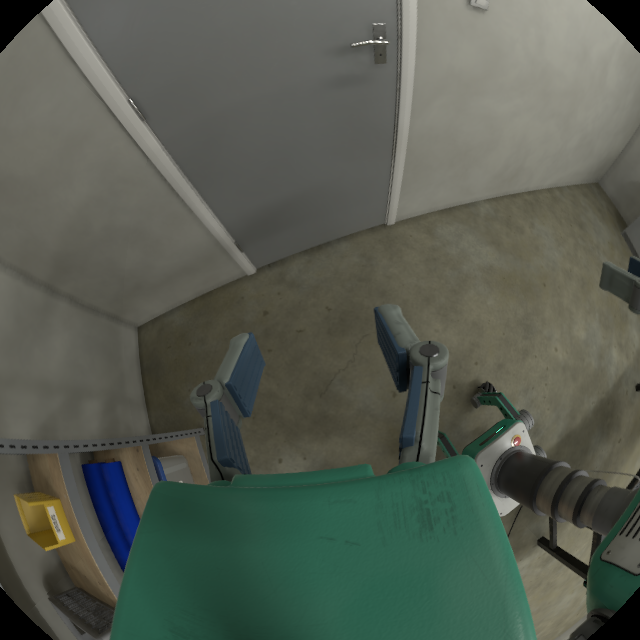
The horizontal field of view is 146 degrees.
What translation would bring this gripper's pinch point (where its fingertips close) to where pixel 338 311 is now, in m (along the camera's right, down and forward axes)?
(0.093, -0.056, 1.113)

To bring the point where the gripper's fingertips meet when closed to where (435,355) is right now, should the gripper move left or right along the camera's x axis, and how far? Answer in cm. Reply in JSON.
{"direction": "right", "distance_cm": 4.3}

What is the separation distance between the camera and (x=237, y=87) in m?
0.461

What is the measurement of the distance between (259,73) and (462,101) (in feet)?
2.567

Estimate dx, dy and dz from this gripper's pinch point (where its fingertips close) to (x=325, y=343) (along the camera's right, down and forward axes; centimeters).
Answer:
(2.8, 9.9, 107.7)

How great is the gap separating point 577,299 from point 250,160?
2.017 metres

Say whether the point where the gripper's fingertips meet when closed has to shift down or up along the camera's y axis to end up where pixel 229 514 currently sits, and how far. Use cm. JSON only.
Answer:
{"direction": "down", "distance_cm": 2.2}

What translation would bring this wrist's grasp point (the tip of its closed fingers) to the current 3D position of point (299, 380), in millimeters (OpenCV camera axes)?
(-96, 274, 1043)

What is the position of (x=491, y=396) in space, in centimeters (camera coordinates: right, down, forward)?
(70.0, 31.2, 82.5)

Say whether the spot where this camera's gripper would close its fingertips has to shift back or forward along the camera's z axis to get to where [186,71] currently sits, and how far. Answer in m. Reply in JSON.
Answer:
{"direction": "forward", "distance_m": 0.226}

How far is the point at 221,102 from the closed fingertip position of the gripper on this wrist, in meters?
0.785

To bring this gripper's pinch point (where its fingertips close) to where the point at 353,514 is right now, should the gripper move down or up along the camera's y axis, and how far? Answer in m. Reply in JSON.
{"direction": "down", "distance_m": 0.018}

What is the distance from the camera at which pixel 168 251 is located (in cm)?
96.2

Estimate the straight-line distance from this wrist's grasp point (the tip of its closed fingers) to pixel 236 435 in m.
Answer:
0.059

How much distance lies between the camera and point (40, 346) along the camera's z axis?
615 mm

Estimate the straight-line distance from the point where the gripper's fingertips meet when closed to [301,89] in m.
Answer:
0.812

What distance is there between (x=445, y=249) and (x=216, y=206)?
3.882 feet

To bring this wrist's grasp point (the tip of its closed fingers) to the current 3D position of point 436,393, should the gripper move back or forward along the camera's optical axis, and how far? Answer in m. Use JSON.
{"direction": "back", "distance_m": 0.051}

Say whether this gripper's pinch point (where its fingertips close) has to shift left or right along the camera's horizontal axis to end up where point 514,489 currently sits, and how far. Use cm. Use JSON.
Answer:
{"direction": "right", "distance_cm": 56.8}

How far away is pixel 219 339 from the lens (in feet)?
4.228
